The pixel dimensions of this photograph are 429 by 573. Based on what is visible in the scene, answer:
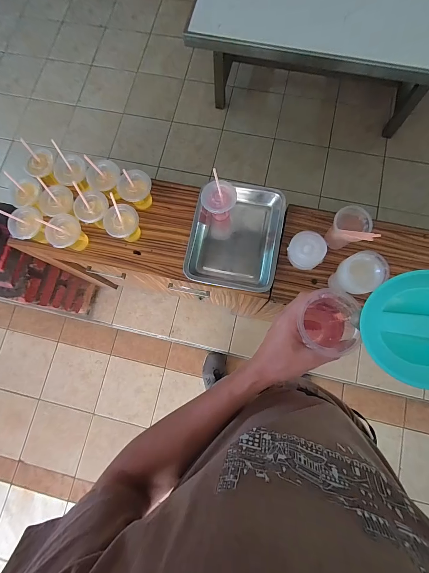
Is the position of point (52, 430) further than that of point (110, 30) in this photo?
No

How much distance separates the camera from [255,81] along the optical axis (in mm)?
1558

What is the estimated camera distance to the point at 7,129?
5.083 feet

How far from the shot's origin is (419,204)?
1401 millimetres

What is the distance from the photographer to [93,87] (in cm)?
161.0

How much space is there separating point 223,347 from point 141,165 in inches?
41.46

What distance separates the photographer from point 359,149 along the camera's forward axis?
1425 mm

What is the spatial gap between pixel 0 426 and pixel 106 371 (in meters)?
0.582

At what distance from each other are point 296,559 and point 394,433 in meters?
1.446

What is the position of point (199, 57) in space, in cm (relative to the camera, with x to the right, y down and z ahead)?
(-9.0, -132.4, 158.5)

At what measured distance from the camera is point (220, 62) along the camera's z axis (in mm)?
1307

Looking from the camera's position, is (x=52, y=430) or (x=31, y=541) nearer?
(x=31, y=541)

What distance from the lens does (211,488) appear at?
238 mm

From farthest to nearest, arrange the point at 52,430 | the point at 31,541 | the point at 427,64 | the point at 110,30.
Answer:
the point at 110,30, the point at 52,430, the point at 427,64, the point at 31,541

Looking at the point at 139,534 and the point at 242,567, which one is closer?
the point at 242,567

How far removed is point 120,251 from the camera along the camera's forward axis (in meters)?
0.815

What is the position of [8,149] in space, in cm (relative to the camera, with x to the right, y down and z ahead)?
(-116.4, -77.0, 154.5)

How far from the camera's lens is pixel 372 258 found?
0.593m

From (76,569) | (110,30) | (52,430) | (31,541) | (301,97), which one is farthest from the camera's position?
(110,30)

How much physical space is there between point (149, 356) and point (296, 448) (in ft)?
3.955

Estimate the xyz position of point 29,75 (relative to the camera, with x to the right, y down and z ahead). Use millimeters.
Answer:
(-1077, -1227, 1595)

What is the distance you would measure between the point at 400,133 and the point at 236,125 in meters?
0.977

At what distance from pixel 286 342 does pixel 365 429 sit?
0.236 m
